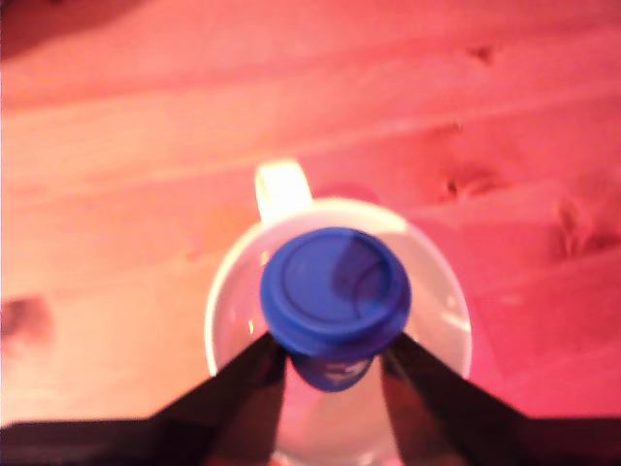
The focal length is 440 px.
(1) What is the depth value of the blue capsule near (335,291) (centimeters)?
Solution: 9.6
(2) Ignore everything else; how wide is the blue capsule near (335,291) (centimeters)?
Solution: 3.3
